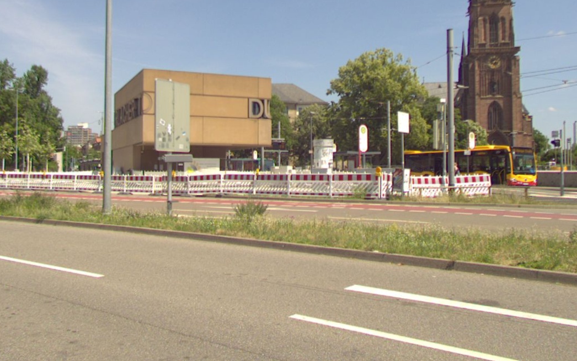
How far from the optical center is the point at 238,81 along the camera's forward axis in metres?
37.6

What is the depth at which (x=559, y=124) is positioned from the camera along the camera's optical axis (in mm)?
30583

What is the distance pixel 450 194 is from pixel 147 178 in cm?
2065

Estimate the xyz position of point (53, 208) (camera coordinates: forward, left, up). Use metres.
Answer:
(16.30, 7.13, -0.83)

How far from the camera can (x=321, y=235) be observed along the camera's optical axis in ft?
33.5

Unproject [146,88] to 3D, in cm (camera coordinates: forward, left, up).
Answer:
(3472, 919, 581)

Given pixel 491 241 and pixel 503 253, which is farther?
pixel 491 241

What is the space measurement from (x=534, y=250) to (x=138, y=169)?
3282cm

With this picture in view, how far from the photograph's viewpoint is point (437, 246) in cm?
873

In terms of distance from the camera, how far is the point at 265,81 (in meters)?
38.5

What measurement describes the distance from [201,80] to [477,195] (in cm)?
2034

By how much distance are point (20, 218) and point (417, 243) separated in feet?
34.0

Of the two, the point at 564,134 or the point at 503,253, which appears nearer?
the point at 503,253

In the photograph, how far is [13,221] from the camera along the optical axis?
13.8 m

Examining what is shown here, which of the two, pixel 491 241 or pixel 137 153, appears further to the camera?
pixel 137 153

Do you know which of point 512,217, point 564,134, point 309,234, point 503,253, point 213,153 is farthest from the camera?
point 213,153

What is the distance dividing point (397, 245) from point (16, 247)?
21.7 feet

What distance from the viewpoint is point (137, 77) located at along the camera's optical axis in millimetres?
36361

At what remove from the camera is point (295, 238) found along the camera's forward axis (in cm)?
992

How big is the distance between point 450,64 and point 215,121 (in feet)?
58.2

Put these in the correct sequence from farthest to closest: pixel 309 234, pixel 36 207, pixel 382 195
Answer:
pixel 382 195 → pixel 36 207 → pixel 309 234

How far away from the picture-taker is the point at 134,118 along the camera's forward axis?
124 ft

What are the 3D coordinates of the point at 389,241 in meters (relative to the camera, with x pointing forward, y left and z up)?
(8.84, -1.57, -0.92)
